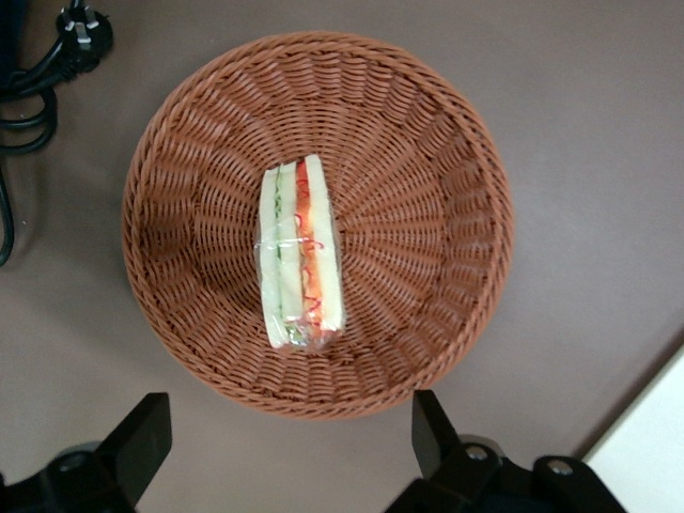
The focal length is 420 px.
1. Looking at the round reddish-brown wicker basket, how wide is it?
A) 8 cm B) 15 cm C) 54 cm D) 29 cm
D
